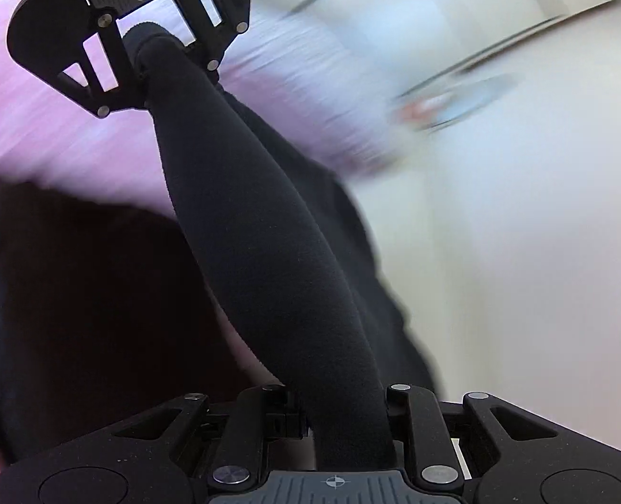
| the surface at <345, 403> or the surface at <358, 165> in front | the surface at <345, 403> |
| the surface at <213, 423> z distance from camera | 3.2 inches |
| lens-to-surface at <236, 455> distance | 2.3 inches |
